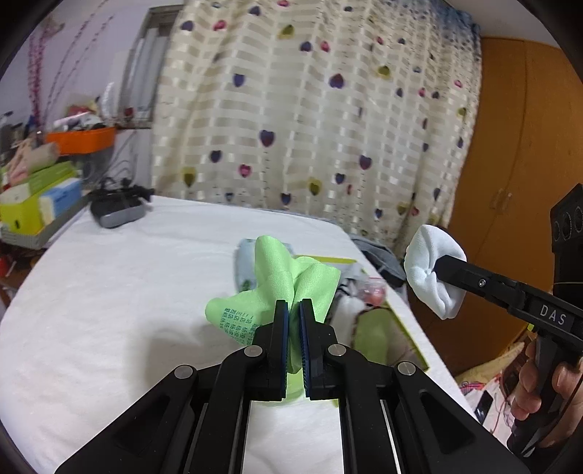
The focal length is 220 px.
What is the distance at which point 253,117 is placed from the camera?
2.204 ft

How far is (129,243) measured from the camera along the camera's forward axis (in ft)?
1.202

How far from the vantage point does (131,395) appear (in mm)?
157

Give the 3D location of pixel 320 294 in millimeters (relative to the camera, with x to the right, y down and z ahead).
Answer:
(19, 30, 141)

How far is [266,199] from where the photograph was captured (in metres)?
0.859

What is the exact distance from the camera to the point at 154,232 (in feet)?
1.378

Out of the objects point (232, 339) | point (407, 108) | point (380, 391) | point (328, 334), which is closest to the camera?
point (380, 391)

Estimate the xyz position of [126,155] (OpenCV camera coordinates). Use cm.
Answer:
(-62.4, -34.9, 63.3)

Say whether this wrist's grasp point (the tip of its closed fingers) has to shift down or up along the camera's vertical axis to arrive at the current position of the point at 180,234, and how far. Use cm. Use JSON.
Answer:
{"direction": "up", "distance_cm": 6.2}

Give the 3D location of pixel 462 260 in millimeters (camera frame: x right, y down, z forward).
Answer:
(127, 9, 131)

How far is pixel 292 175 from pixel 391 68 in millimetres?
647

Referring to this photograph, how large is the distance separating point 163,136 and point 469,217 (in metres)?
1.260

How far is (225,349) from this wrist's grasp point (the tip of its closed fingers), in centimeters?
17.7

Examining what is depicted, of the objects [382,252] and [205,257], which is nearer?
[205,257]

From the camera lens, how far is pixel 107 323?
21.6 cm

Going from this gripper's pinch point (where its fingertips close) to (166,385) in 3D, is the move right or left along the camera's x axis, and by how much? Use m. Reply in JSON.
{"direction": "left", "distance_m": 0.040}

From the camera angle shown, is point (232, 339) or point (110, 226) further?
point (110, 226)

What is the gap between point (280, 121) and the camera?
67.8 cm

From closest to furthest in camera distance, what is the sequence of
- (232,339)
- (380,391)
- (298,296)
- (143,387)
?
(380,391) → (298,296) → (143,387) → (232,339)

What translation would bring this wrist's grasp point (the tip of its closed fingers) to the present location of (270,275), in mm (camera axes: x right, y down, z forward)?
(-12, -18, 5)

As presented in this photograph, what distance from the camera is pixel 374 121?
0.775 meters

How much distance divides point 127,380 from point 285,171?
0.734m

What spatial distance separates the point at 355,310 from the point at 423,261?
19.1 centimetres

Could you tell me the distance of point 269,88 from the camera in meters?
0.630

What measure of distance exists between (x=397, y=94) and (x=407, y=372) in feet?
3.321

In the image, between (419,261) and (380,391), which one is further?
(419,261)

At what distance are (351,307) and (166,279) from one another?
0.295 m
